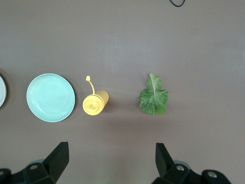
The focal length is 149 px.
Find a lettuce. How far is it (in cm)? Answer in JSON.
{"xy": [152, 97], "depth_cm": 58.8}
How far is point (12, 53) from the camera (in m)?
0.597
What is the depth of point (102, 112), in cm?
61.7
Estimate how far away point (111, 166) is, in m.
0.647
